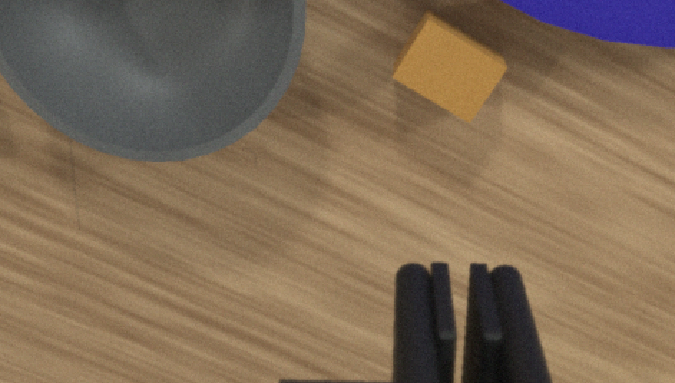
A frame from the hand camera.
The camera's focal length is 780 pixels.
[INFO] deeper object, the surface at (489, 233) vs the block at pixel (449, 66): The surface at (489, 233).
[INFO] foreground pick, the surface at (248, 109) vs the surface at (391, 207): The surface at (248, 109).
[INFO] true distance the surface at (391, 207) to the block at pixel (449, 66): 5 cm.
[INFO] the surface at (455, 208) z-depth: 23 cm.
